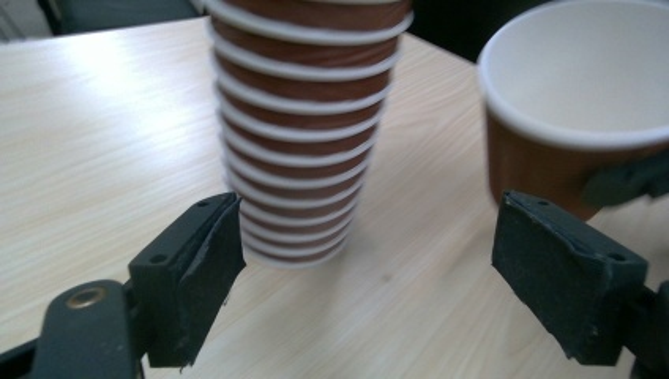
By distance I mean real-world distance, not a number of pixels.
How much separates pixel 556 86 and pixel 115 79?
0.381 m

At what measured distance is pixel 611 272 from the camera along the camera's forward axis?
0.204 feet

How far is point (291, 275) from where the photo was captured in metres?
0.216

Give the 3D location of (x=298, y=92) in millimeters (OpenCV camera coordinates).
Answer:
(-14, -38, 134)

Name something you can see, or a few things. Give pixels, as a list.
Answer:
- held cup [576, 101]

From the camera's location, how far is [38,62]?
1.136 feet

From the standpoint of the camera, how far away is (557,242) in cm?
7.3

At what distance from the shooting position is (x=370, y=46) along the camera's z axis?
12.9 cm

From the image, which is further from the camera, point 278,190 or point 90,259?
point 90,259

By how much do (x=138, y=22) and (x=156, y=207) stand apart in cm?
99.3

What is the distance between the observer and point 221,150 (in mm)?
291

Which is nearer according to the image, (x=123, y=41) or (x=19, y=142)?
(x=19, y=142)

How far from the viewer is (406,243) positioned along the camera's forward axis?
0.816 feet

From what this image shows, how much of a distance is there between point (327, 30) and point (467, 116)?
321 millimetres

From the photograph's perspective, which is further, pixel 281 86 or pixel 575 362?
pixel 575 362

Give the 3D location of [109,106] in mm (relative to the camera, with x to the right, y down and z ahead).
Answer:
(-206, -76, 312)

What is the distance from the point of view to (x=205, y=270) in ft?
0.249
